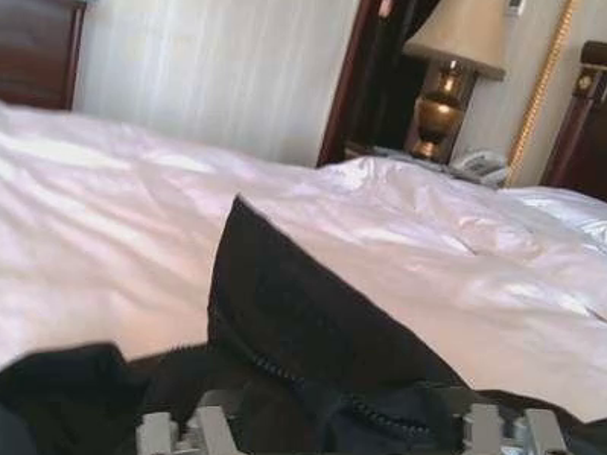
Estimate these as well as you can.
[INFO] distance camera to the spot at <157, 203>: 0.87 meters
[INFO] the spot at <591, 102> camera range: 2.13 meters
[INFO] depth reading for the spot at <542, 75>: 2.39 meters
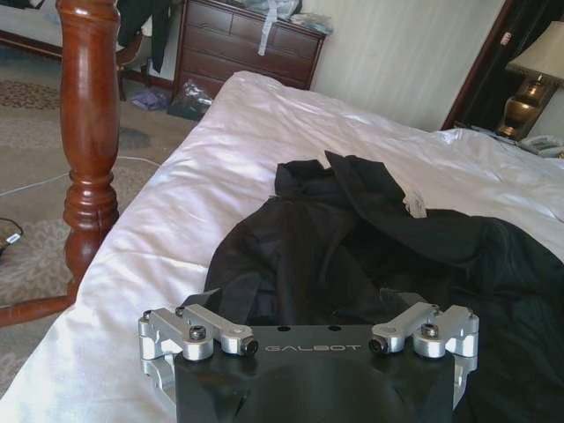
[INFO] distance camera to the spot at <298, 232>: 0.43 meters
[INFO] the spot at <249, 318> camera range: 0.31 meters
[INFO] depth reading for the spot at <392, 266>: 0.51 meters
